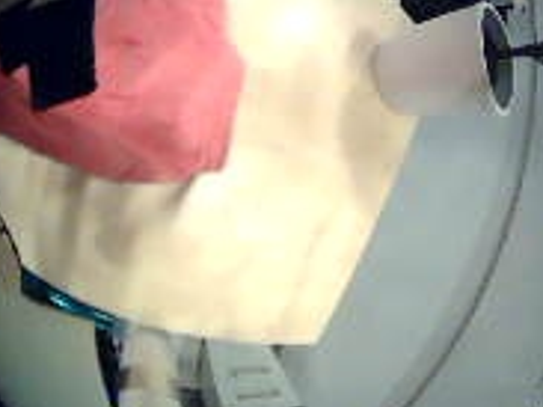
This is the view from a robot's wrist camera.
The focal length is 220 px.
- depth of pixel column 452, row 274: 580 millimetres
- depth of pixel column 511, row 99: 199 millimetres
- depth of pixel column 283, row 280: 397 millimetres
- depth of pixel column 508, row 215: 446 millimetres
